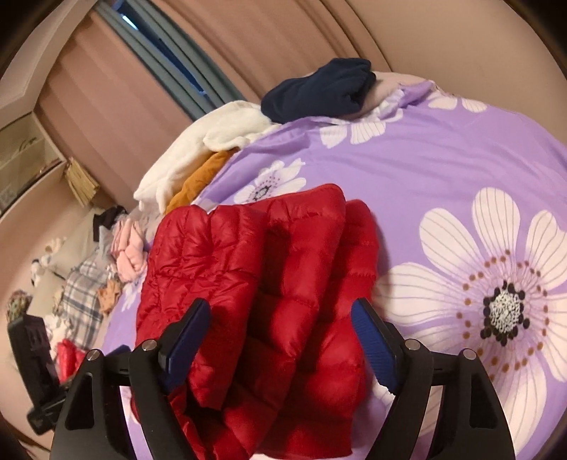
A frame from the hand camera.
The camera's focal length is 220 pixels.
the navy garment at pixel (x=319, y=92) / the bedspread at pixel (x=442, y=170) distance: 0.354 metres
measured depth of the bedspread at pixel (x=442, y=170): 0.208 metres
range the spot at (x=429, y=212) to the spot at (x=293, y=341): 0.189 metres
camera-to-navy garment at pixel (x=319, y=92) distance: 0.417 metres
